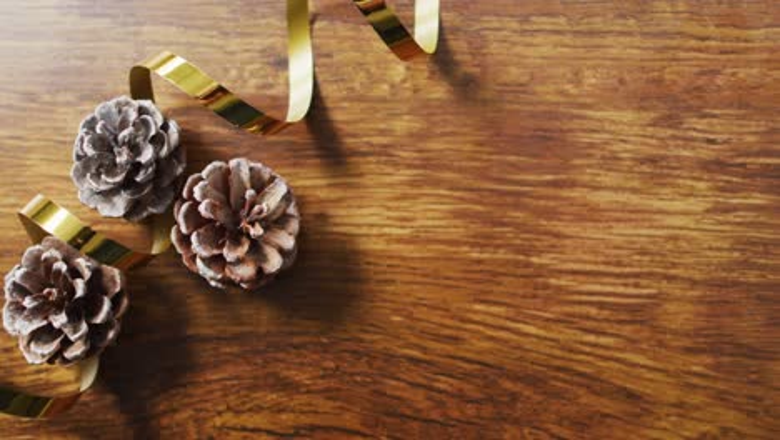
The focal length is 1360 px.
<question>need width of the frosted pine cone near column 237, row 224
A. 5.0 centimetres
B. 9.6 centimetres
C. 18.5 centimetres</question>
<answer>A</answer>
